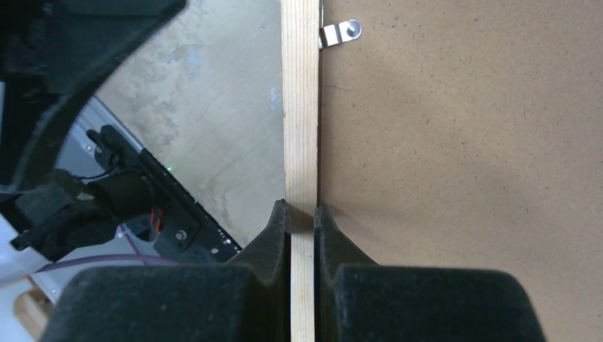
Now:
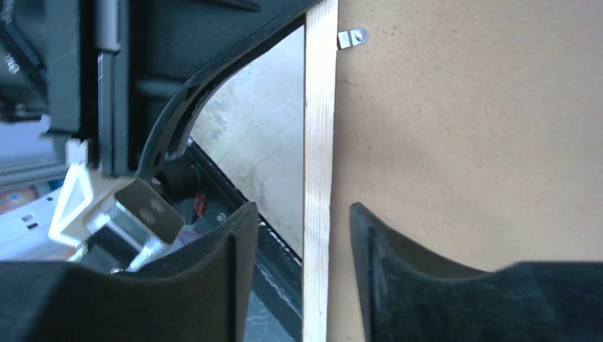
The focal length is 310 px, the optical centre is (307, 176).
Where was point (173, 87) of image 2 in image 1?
moved
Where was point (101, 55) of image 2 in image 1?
moved
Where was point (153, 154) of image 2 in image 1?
moved
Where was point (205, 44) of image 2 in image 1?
moved
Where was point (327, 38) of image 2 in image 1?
moved
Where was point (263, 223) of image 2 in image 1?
[228, 240]
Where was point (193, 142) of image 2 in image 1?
[144, 150]
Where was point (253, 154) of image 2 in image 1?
[211, 163]
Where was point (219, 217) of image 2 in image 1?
[178, 235]
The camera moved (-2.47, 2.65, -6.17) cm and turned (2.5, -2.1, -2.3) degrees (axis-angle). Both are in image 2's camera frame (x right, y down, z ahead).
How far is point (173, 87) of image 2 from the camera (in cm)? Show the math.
Same point in image 1: it moved, so can't triangulate
Estimated depth ≈ 12.6 cm
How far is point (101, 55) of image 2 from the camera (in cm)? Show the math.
Same point in image 1: it moved, so can't triangulate
Estimated depth ≈ 11.6 cm
